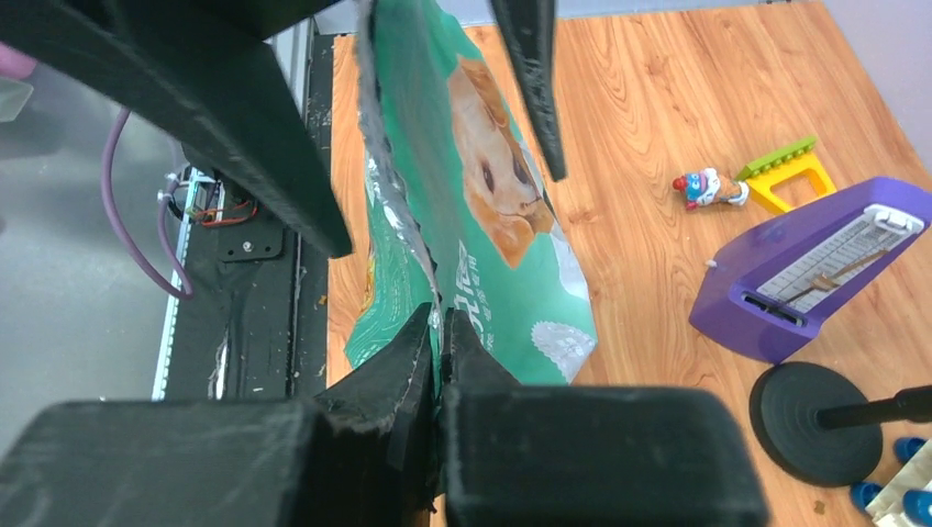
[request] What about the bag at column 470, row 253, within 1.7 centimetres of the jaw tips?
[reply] No
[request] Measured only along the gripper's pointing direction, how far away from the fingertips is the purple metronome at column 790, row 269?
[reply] 0.158 metres
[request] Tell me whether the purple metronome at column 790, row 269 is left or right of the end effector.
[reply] Right
